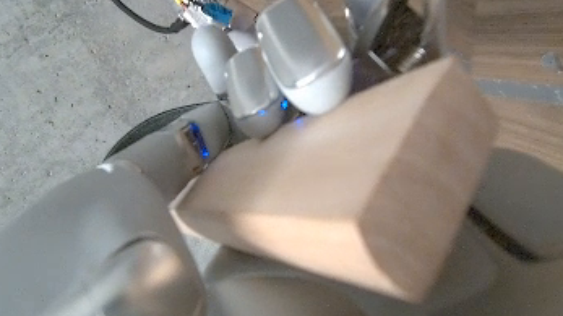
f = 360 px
Prompt: So how far away from us is point [195, 88] in this picture in centimetres? Format: JSON
Response: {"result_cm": 80.6}

Prompt: Find out if point [114, 31] is farther than 50 cm from the camera
Format: JSON
Response: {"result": true}

Prompt: How much more distant than point [60, 2] is point [197, 72] in centimetres? Format: JSON
Response: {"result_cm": 16.3}

Prompt: Work out which of point [479, 2] and point [128, 42] is closer to the camera. Format: JSON
Response: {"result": "point [479, 2]"}

Prompt: What distance separates point [128, 42] from point [479, 2] in centimetres? Format: JSON
Response: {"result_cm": 63.9}

Prompt: At what distance from the camera does point [111, 26] appear in centimetres? Format: JSON
Response: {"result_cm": 68.7}

Prompt: Say how far point [60, 2] is from point [197, 72]. I need it in centimetres. Format: JSON
Response: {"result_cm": 28.6}

